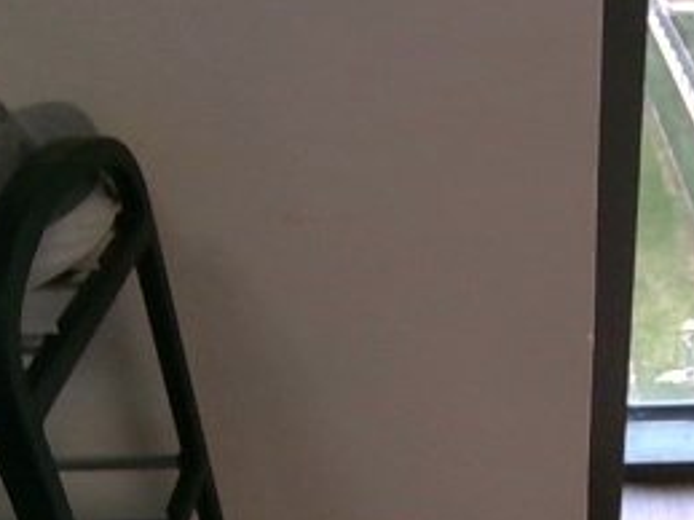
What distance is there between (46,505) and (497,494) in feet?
1.15

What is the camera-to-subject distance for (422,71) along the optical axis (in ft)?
1.84

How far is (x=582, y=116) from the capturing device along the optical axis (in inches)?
22.27

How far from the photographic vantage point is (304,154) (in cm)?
58.6

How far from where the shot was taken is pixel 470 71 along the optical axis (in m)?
0.56

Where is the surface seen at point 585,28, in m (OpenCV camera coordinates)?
(0.121, -0.117, 0.543)

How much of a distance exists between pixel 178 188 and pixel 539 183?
0.19m

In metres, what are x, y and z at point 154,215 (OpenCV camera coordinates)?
(-0.101, -0.022, 0.602)

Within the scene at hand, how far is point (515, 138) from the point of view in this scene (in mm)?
575

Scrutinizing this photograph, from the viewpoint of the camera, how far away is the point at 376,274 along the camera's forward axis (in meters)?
0.62

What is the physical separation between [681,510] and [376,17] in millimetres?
745

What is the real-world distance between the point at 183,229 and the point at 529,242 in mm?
190

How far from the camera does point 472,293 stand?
62.2 cm

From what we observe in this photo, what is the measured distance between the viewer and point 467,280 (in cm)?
61.8

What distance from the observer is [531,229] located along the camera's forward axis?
0.60 meters

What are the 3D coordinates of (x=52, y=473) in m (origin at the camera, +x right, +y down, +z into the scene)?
(-0.110, 0.081, 0.418)
